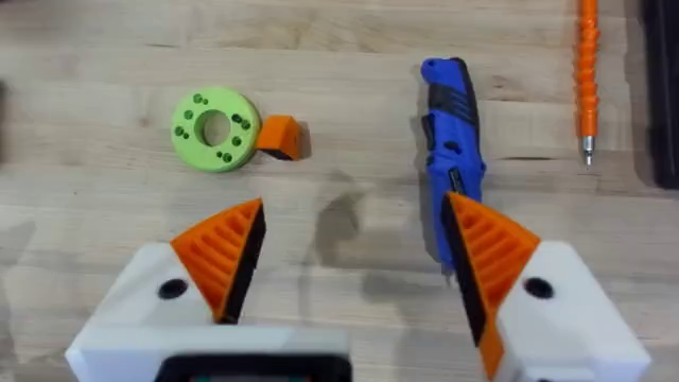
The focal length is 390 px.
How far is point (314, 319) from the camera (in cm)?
40.1
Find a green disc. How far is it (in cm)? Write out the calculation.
Pixel: (218, 158)
Opposite edges: (215, 88), (215, 171)
Size in the image = 171 − 88 = 83 px
True size ≈ 8.5 cm
Depth = focal length × true size / size in the image = 390 × 8.5 / 83 = 39.9 cm
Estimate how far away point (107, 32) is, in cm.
42.8
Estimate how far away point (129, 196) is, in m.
0.418
